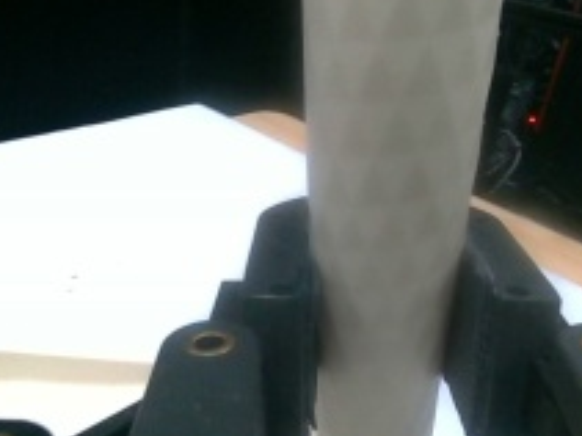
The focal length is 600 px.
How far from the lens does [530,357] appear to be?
7.6 centimetres

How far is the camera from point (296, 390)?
0.079 meters

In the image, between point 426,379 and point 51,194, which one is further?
point 51,194

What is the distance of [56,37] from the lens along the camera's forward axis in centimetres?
93.9

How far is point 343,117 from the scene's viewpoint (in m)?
0.073

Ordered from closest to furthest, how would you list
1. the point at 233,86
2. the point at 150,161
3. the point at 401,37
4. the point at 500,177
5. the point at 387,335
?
the point at 401,37 → the point at 387,335 → the point at 150,161 → the point at 233,86 → the point at 500,177

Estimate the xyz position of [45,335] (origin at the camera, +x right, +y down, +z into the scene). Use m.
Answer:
(-0.112, 0.054, 0.280)

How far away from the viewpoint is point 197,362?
0.223ft

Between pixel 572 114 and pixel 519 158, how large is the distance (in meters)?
0.195

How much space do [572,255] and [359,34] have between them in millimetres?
410

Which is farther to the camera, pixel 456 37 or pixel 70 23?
pixel 70 23

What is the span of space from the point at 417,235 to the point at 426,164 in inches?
0.41

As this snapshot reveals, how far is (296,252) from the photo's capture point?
0.088 meters

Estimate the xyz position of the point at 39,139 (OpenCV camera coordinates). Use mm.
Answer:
(-192, -60, 474)

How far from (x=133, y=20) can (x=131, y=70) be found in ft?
0.269

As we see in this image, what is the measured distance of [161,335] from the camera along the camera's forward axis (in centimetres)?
28.7

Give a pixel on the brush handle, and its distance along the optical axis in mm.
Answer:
(398,166), 74 mm

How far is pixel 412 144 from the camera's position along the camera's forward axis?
72mm
